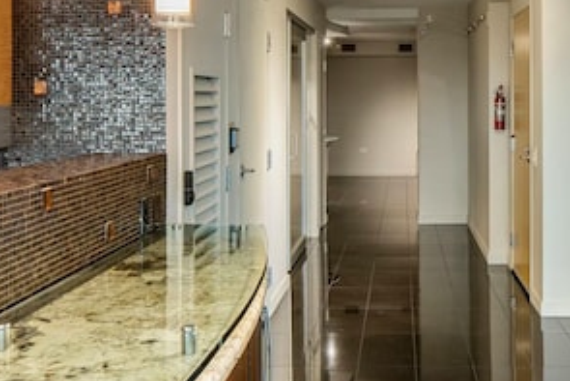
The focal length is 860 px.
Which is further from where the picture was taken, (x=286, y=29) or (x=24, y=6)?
(x=286, y=29)

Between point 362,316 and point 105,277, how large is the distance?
3.86 m

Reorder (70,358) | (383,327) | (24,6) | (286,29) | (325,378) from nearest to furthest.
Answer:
1. (70,358)
2. (24,6)
3. (325,378)
4. (383,327)
5. (286,29)

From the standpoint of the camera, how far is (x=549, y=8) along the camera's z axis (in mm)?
5974

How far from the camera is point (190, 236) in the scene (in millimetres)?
3531

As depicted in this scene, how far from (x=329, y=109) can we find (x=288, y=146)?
1000 cm

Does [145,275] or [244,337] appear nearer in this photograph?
[244,337]

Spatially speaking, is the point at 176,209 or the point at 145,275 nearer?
the point at 145,275

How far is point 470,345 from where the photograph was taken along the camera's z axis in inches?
216

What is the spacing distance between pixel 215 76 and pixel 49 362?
3056mm

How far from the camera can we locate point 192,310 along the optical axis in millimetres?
2286

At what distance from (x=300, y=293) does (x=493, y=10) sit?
131 inches

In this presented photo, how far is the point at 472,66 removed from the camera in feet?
33.2

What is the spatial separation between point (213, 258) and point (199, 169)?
59.3 inches

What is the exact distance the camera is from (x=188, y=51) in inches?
164

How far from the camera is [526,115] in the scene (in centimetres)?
696

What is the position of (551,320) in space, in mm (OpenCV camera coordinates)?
(1888, 919, 5996)

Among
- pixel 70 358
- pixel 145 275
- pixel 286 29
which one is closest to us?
pixel 70 358

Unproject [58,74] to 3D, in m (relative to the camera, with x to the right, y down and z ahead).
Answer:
(-1.01, -0.52, 4.01)

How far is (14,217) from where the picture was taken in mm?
2400

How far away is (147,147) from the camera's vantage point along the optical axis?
3.94 meters

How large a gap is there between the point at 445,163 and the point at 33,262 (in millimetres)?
8836

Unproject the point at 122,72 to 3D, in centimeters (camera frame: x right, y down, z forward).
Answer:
(-72, -53, 395)
